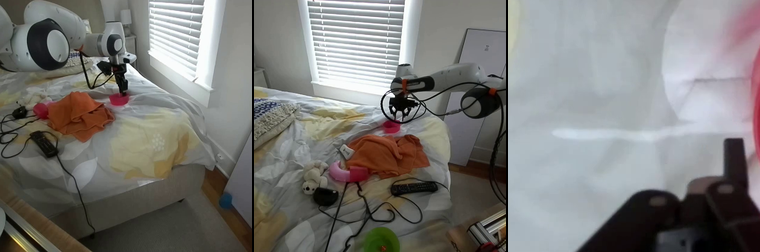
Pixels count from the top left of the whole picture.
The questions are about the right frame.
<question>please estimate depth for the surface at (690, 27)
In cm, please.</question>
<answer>21.3 cm</answer>
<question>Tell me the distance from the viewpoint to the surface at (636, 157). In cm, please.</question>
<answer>23.9 cm</answer>
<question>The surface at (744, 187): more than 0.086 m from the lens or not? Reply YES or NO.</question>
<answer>YES</answer>
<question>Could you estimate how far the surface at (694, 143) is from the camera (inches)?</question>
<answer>9.0 in</answer>
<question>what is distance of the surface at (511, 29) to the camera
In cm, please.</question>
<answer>22.9 cm</answer>
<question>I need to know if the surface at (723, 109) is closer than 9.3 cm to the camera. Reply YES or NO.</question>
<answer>NO</answer>
